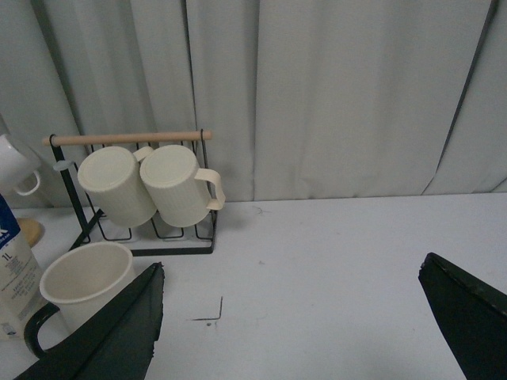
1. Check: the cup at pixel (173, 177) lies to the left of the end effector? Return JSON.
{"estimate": true}
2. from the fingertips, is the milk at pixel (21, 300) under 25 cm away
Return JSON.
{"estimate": false}
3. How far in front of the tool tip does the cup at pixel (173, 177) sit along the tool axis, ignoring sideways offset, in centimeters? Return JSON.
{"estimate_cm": 27.6}
